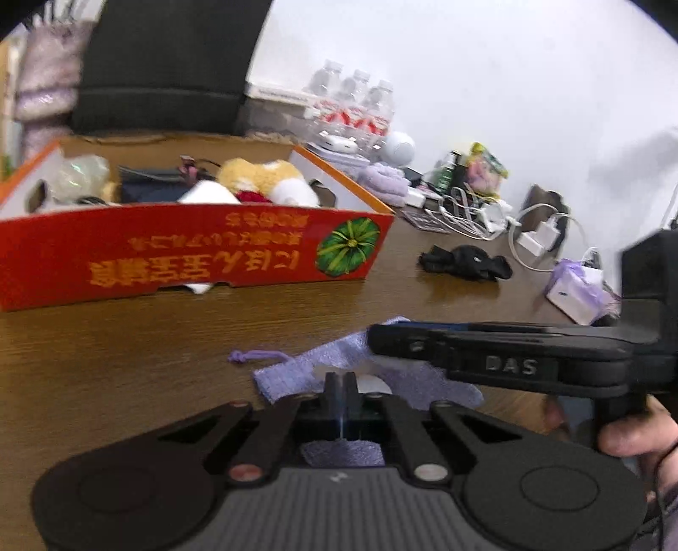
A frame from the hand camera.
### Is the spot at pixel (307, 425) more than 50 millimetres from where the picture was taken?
yes

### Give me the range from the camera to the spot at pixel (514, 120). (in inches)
28.5 inches

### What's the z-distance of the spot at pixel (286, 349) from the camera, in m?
0.199 metres

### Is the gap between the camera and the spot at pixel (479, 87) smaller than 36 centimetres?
no

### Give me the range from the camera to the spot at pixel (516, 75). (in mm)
608 millimetres

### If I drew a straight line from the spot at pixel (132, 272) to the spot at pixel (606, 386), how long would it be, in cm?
26.7 centimetres

